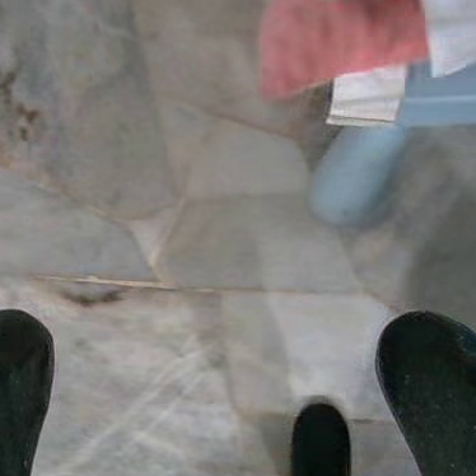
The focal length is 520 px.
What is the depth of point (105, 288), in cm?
72.1
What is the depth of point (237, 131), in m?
0.711
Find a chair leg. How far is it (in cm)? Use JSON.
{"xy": [351, 173], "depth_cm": 53.7}
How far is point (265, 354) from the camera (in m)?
0.678
